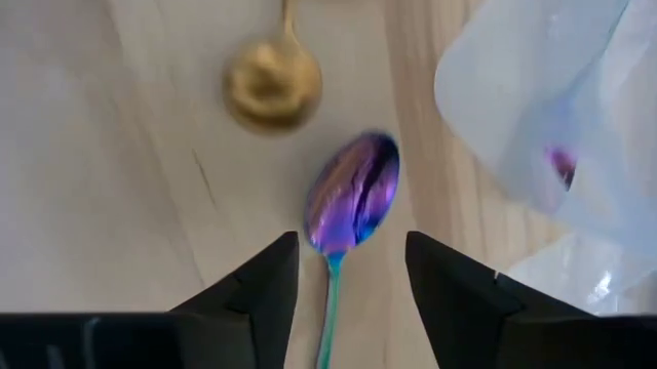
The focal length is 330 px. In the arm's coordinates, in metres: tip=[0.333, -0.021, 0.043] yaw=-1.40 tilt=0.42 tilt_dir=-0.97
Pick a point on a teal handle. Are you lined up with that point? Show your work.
Teal handle: pixel (334, 259)
Going straight down, the gripper lands at: (320, 214)
Offset right in the image ≈ 0.010 m
Offset up in the image ≈ -0.026 m
Image right, in the arm's axes = (cos(yaw), sin(yaw)) = (cos(-1.40), sin(-1.40)) = (0.170, -0.985)
Image up, in the arm's axes = (-sin(yaw), cos(yaw)) = (0.985, 0.170)
Move = offset right · image right + offset up · image up = 0.010 · (0.170, -0.985) + (-0.026) · (0.985, 0.170) = (-0.024, -0.014) m
Target = tip + move = (0.333, -0.021) + (-0.024, -0.014) = (0.309, -0.035) m
Distance to move = √((-0.024)² + (-0.014)²) = 0.028 m
Lined up (within 0.02 m)? 0.028 ≥ 0.02, so no
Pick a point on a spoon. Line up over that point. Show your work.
Spoon: pixel (272, 76)
Going straight down, the gripper lands at: (320, 214)
Offset right in the image ≈ -0.019 m
Offset up in the image ≈ 0.056 m
Image right, in the arm's axes = (cos(yaw), sin(yaw)) = (cos(-1.40), sin(-1.40)) = (0.170, -0.985)
Image up, in the arm's axes = (-sin(yaw), cos(yaw)) = (0.985, 0.170)
Move = offset right · image right + offset up · image up = -0.019 · (0.170, -0.985) + 0.056 · (0.985, 0.170) = (0.052, 0.028) m
Target = tip + move = (0.333, -0.021) + (0.052, 0.028) = (0.385, 0.007) m
Distance to move = √(0.052² + 0.028²) = 0.059 m
Already lined up (within 0.02 m)? 0.059 ≥ 0.02, so no
